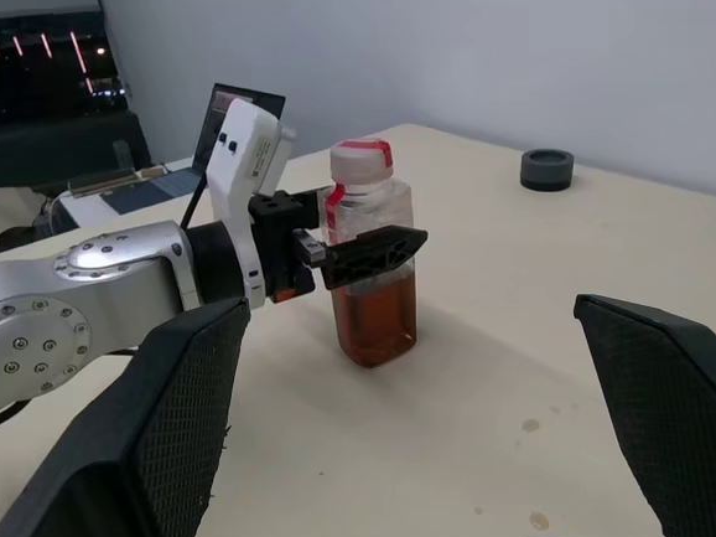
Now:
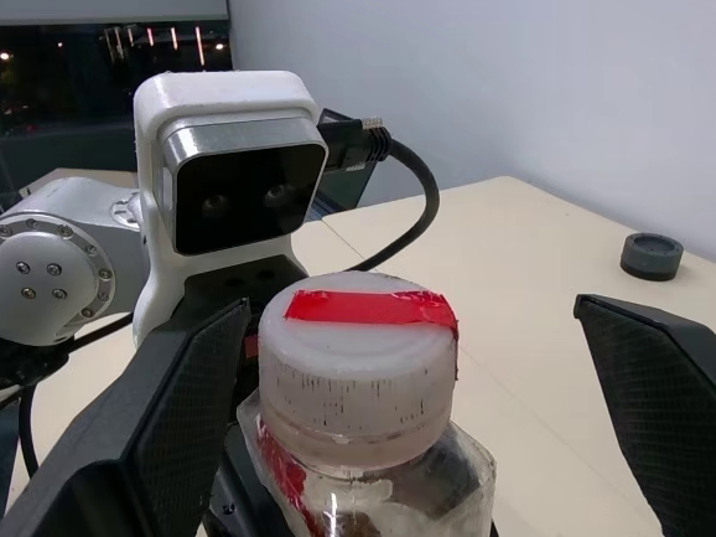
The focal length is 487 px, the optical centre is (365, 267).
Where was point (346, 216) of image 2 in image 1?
hidden
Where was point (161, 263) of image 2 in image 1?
moved
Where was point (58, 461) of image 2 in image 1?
on the gripper
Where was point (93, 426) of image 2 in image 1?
on the gripper
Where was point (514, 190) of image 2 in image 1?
[416, 136]
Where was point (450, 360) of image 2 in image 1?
moved
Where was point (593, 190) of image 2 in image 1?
[489, 123]
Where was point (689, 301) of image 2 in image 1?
[585, 203]
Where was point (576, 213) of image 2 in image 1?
[476, 147]
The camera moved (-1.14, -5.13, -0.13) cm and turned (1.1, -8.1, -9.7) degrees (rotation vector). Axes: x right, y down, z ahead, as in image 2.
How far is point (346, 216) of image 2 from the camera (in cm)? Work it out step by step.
Same point in image 1: hidden, so can't triangulate
Estimated depth: about 70.3 cm
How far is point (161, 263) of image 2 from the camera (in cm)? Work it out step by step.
Same point in image 1: it moved, so can't triangulate
Estimated depth: about 14.2 cm
